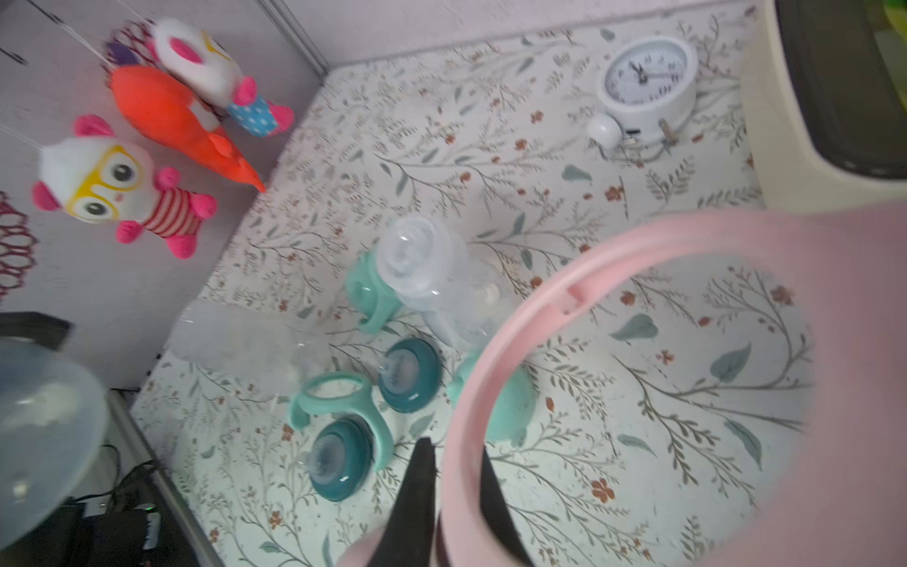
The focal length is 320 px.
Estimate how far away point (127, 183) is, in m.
0.451
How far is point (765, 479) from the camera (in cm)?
19.7
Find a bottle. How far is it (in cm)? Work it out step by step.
Pixel: (445, 284)
Edges: (413, 309), (469, 254)
Size in pixels = √((469 − 413)² + (309 − 254)²) = 78 px
Physical size ≈ 5.1 cm
Depth = focal length × physical size / size in pixels = 320 × 5.1 / 78 = 20.9 cm
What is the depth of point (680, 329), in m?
0.245
